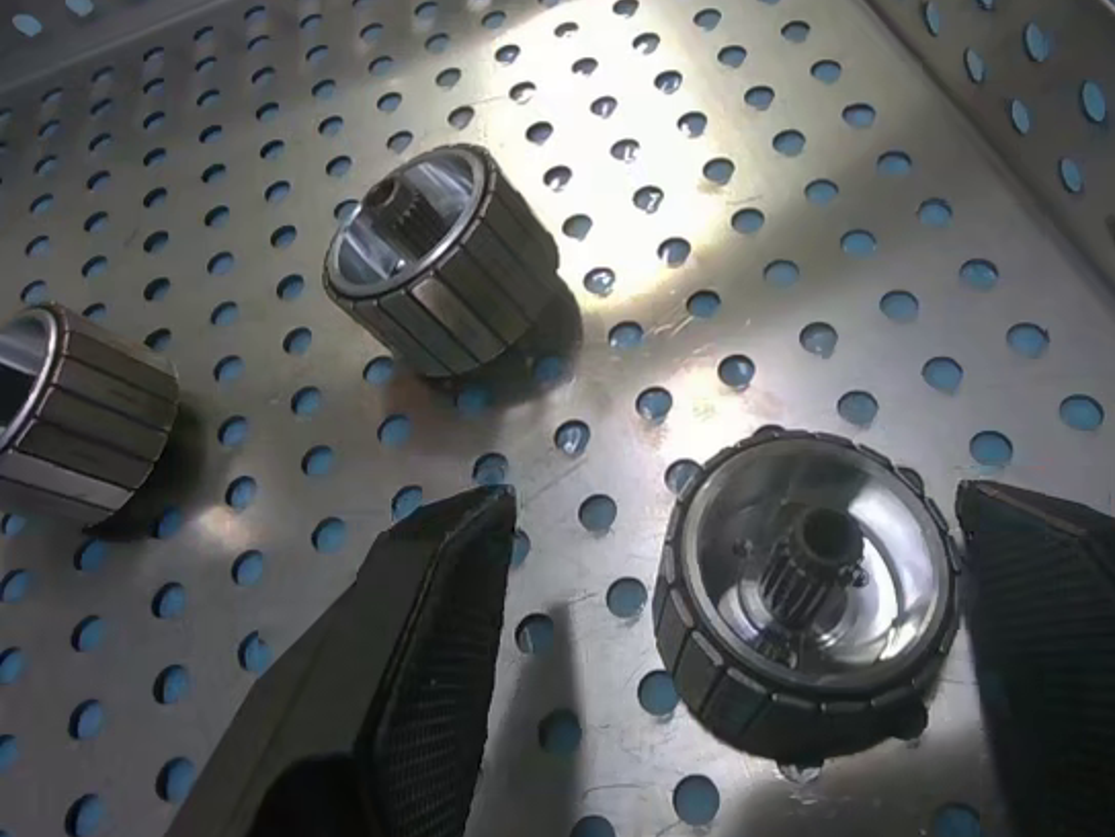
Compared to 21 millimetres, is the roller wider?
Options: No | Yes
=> Yes
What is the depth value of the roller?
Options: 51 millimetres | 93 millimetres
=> 93 millimetres
